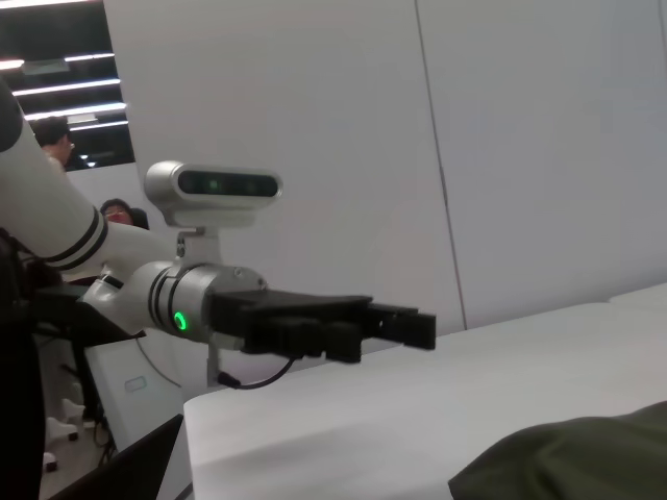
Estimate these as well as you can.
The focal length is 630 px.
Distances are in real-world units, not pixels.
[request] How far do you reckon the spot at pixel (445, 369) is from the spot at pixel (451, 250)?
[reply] around 242 millimetres
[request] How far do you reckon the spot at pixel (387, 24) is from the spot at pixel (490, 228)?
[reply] around 325 millimetres
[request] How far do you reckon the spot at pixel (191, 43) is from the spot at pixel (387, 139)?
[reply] around 287 millimetres
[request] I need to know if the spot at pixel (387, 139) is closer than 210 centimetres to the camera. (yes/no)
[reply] yes
